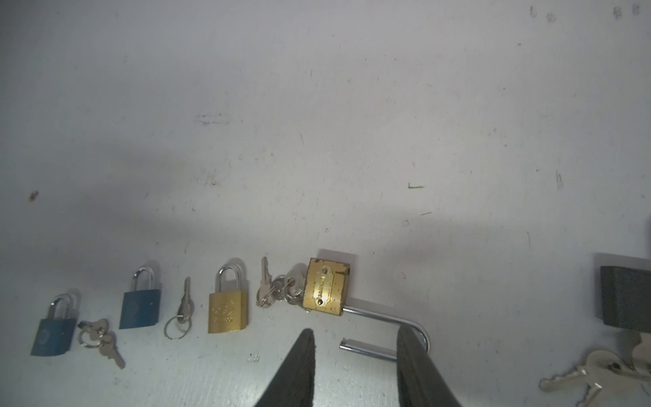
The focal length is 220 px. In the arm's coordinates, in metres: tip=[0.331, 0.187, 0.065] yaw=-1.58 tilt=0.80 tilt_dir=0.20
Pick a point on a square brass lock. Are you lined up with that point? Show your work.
Square brass lock: pixel (326, 280)
Where the gripper would land if it went straight down: (366, 328)
Error right in the image: about -0.022 m
Error up in the image: about 0.027 m
Image right, in the arm's axes = (cos(yaw), sin(yaw)) = (cos(-1.58), sin(-1.58)) = (-0.009, -1.000)
Image up, in the arm's axes = (-sin(yaw), cos(yaw)) = (1.000, -0.009)
Move = error right * image right + error up * image up = -0.022 * (-0.009, -1.000) + 0.027 * (1.000, -0.009) = (0.027, 0.022) m
Goal = tip + move = (0.331, 0.187) + (0.027, 0.022) = (0.358, 0.209) m
Distance to move = sqrt(0.027^2 + 0.022^2) = 0.035 m
Lined up (within 0.02 m)? 0.035 >= 0.02, so no
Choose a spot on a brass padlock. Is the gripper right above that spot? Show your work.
Brass padlock: pixel (227, 304)
Where the gripper would land if it went straight down: (366, 328)
Error right in the image: about -0.092 m
Error up in the image: about 0.013 m
Image right, in the arm's axes = (cos(yaw), sin(yaw)) = (cos(-1.58), sin(-1.58)) = (-0.009, -1.000)
Image up, in the arm's axes = (-sin(yaw), cos(yaw)) = (1.000, -0.009)
Move = error right * image right + error up * image up = -0.092 * (-0.009, -1.000) + 0.013 * (1.000, -0.009) = (0.014, 0.092) m
Goal = tip + move = (0.331, 0.187) + (0.014, 0.092) = (0.345, 0.279) m
Distance to move = sqrt(0.014^2 + 0.092^2) = 0.093 m
Lined up (within 0.02 m)? 0.093 >= 0.02, so no
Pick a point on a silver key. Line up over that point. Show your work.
Silver key: pixel (607, 383)
Where the gripper would land if it went straight down: (366, 328)
Error right in the image: about 0.121 m
Error up in the image: about -0.023 m
Image right, in the arm's axes = (cos(yaw), sin(yaw)) = (cos(-1.58), sin(-1.58)) = (-0.009, -1.000)
Image up, in the arm's axes = (-sin(yaw), cos(yaw)) = (1.000, -0.009)
Move = error right * image right + error up * image up = 0.121 * (-0.009, -1.000) + (-0.023) * (1.000, -0.009) = (-0.024, -0.121) m
Goal = tip + move = (0.331, 0.187) + (-0.024, -0.121) = (0.307, 0.066) m
Distance to move = sqrt((-0.024)^2 + (-0.121)^2) = 0.123 m
Lined up already (within 0.02 m)? 0.123 >= 0.02, so no
